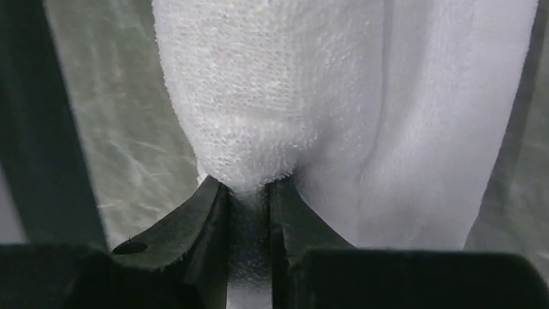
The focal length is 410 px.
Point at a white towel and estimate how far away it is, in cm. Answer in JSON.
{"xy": [345, 18], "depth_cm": 10.1}
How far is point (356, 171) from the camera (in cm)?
12.6
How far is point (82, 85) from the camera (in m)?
0.244
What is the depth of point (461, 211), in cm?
13.5
